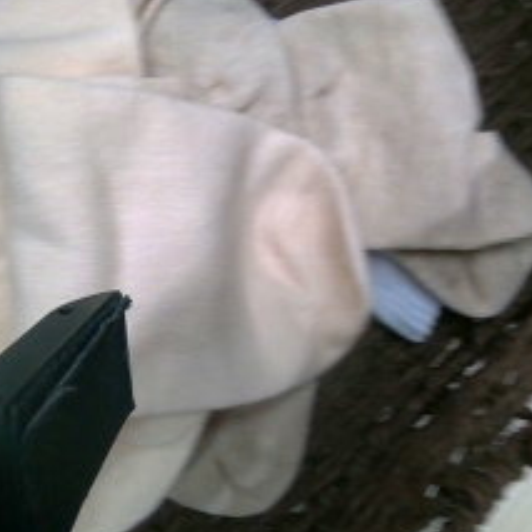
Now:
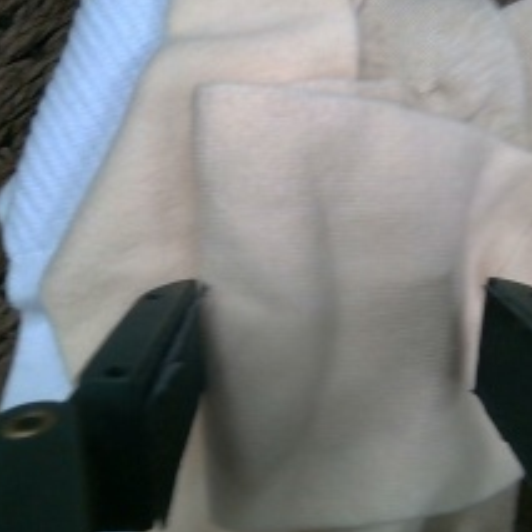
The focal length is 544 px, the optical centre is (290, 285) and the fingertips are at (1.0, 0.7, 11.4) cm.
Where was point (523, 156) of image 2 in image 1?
[287, 137]
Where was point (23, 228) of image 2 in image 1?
out of view
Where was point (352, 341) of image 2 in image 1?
[133, 276]
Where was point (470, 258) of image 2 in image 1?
[254, 220]
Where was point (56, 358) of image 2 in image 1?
out of view
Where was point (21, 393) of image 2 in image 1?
out of view
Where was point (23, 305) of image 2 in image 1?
out of view
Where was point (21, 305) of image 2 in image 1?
out of view
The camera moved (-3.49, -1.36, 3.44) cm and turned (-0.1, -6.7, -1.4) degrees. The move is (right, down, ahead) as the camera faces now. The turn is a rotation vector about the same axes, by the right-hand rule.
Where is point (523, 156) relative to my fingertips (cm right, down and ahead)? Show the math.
Match in image 1: (287, 137)
Lens distortion: small
With the camera's turn undone = (287, 137) rotated by (0.1, 6.7, 1.4) degrees = (355, 136)
Disparity in x = 355 − 523 = -168 px
Pixels from centre = 355 − 290 = 65 px
Depth = (focal length × move right − pixels from centre × move ahead) ÷ disparity = (544 × (-3.49) − 65 × 3.44) ÷ (-168) = (-1898.56 − 223.6) ÷ (-168) = -2122.16 ÷ (-168) = 12.6 cm
Right of the camera = (x − centre x) × depth ÷ focal length = (523 − 290) × 12.6 ÷ 544 = 5.4 cm
Down from the camera = (y − centre y) × depth ÷ focal length = (156 − 285) × 12.6 ÷ 544 = -3.0 cm
From the fingertips = (right, down, depth) − fingertips = (5.4, -3.0, 12.6) − (1.0, 0.7, 11.4) = (4.4, -3.7, 1.2) cm
Between the fingers? no
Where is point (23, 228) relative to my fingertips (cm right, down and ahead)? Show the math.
Match in image 1: out of view, so can't triangulate
Depth by eye ≈ 12.0 cm
Right of the camera = (x − centre x) × depth ÷ focal length = (23 − 290) × 12.0 ÷ 544 = -5.9 cm
Down from the camera = (y − centre y) × depth ÷ focal length = (228 − 285) × 12.0 ÷ 544 = -1.3 cm
From the fingertips = (right, down, depth) − fingertips = (-5.9, -1.3, 12.0) − (1.0, 0.7, 11.4) = (-6.9, -2.0, 0.6) cm
Between the fingers? no
